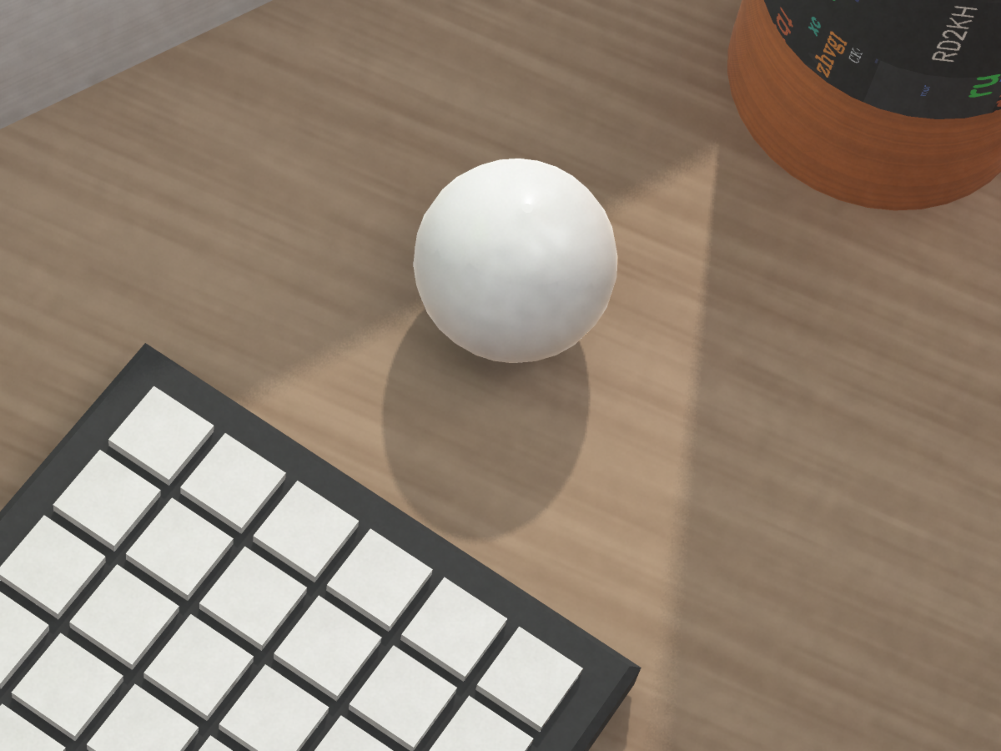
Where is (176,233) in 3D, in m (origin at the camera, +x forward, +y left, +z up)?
(0.616, 0.075, 0.033)

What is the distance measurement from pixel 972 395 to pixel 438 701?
6.01 inches

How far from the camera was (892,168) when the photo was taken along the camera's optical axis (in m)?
0.625

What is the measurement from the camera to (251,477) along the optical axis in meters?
0.571

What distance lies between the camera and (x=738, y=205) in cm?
63.7

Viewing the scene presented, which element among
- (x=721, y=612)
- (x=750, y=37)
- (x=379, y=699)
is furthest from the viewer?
(x=750, y=37)

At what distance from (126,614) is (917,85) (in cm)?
20.8

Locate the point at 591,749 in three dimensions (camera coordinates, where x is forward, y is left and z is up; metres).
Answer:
(0.569, -0.019, -0.079)

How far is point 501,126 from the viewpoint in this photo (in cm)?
64.0

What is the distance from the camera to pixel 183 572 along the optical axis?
559mm

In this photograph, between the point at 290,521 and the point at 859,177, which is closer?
the point at 290,521

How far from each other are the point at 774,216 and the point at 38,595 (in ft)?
0.652

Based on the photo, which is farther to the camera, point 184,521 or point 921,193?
point 921,193

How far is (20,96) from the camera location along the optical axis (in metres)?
0.618

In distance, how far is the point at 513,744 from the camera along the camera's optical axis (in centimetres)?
55.0

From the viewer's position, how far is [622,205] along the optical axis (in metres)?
0.633

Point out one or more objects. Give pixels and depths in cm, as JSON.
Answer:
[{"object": "ball", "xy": [515, 260], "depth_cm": 57.4}]

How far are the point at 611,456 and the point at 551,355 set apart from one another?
0.027m
